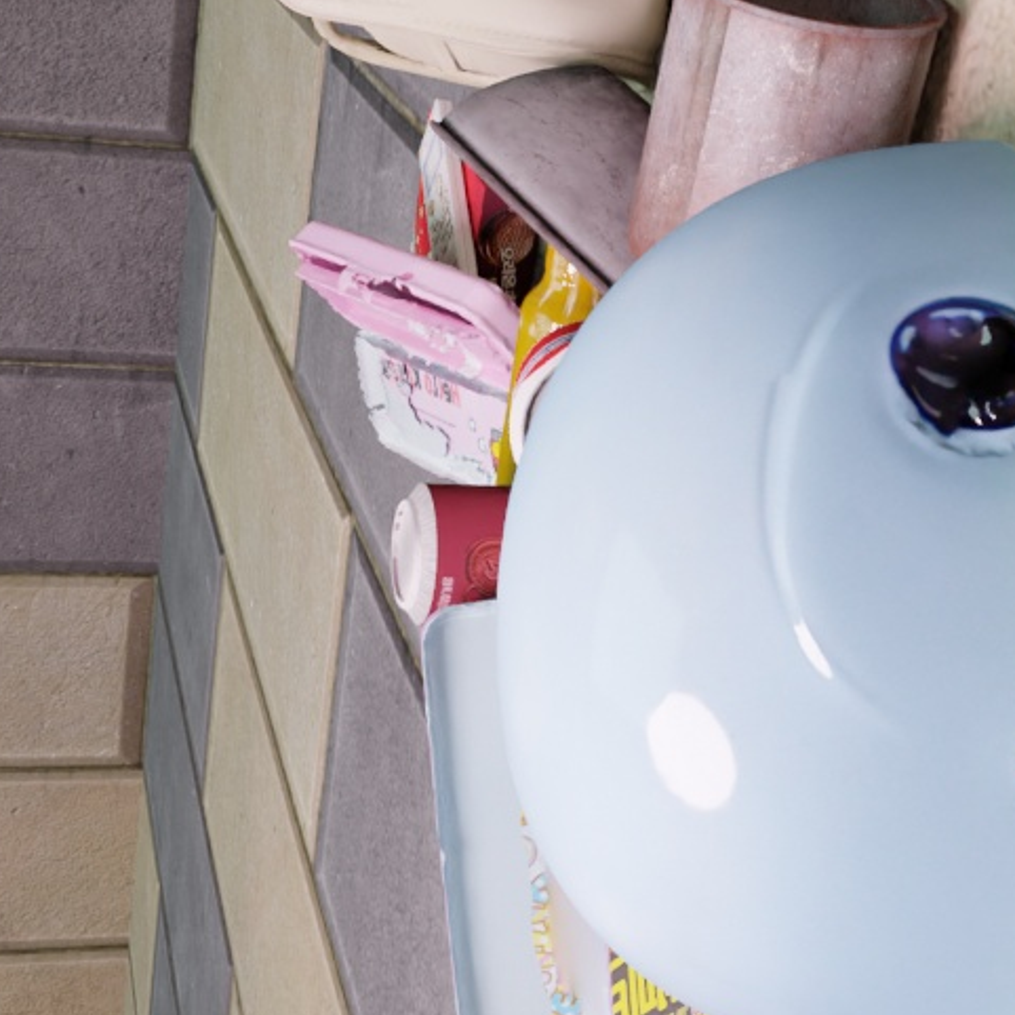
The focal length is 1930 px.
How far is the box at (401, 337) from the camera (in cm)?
105.0
